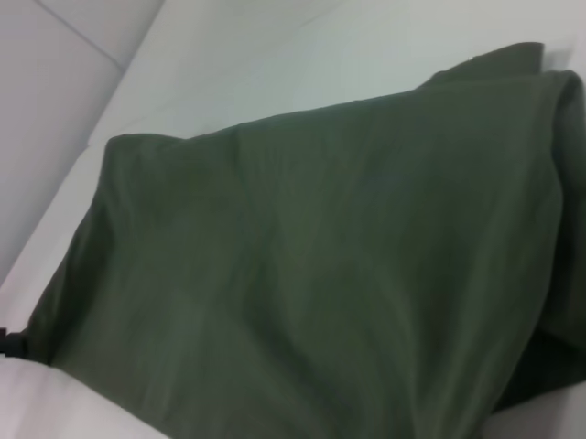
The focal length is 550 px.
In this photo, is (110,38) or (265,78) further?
(110,38)

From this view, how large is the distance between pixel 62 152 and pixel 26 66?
0.533 ft

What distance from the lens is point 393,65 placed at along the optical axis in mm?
400

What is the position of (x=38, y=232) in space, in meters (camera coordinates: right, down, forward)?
(-0.422, 0.016, 0.912)

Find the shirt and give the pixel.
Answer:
(311, 284)

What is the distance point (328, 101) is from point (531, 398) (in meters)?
0.286

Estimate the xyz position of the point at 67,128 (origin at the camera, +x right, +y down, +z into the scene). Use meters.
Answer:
(-0.433, -0.177, 1.051)

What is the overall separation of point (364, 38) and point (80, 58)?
0.800 metres

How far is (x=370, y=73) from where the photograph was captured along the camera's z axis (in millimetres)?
416

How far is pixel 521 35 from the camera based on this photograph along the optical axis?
321mm

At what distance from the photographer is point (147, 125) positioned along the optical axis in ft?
2.551

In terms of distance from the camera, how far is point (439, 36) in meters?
0.378

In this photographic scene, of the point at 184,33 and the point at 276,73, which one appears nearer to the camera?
the point at 276,73

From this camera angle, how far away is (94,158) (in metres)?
0.898

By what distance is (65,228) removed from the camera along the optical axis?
2.651 ft

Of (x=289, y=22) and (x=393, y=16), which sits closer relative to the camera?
(x=393, y=16)

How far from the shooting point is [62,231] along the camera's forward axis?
80.7cm

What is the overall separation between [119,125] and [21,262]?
268mm
